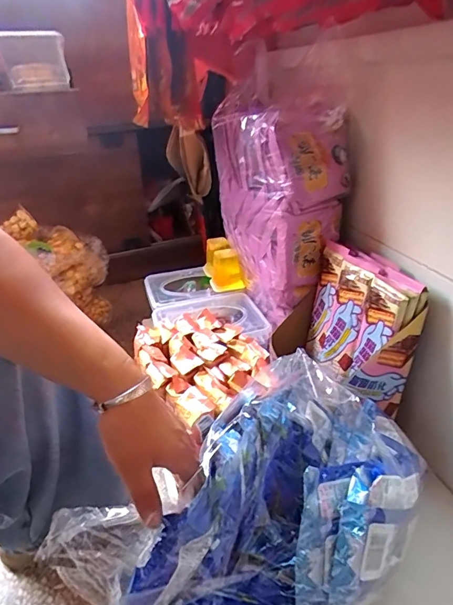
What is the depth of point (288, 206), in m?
0.71
